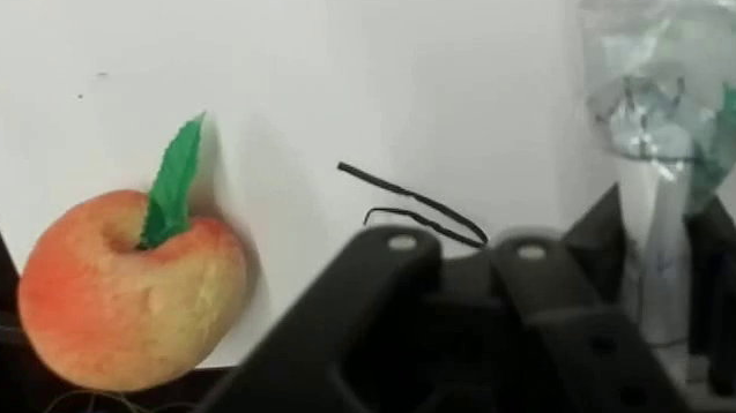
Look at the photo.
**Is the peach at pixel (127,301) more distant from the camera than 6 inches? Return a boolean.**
True

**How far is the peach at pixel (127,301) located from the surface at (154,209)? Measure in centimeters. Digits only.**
3.5

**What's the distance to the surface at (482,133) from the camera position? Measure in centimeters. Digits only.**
30.8

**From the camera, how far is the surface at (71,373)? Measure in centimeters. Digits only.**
32.0

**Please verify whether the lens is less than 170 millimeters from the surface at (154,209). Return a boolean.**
False

